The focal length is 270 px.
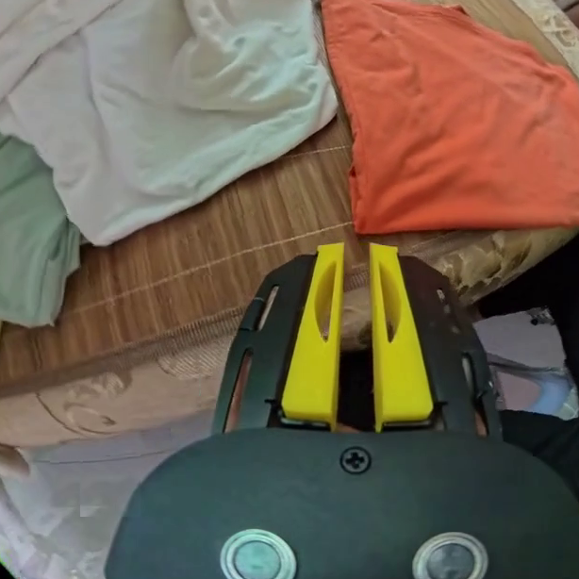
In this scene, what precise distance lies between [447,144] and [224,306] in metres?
0.241

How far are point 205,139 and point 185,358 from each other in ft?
0.536

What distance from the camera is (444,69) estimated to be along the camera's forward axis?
0.208 m

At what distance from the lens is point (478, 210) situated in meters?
0.195

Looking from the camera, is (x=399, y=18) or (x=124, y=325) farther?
(x=399, y=18)

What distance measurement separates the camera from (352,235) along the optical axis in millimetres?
193

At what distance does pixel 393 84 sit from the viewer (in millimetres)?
196

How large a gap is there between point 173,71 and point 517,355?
1272mm

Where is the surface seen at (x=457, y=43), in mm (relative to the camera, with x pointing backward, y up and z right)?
(-217, 349, 219)

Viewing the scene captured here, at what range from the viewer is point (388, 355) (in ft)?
0.242

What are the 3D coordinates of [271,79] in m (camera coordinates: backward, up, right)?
(-0.182, 0.173, -0.025)

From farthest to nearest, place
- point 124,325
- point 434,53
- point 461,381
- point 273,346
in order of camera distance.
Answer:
point 434,53, point 124,325, point 273,346, point 461,381

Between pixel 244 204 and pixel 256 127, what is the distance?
0.065m

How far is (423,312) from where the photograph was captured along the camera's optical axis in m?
0.081

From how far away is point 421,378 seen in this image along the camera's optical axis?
66mm

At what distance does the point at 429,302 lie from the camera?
0.084m

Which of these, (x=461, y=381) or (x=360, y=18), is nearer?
(x=461, y=381)

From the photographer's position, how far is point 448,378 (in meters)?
0.063

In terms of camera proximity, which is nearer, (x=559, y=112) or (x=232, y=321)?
(x=232, y=321)

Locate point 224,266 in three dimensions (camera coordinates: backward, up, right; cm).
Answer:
(-18.5, 1.5, -4.5)

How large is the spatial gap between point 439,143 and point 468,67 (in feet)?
0.581

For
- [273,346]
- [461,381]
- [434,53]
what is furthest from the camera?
[434,53]

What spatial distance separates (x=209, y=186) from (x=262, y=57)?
12.8cm
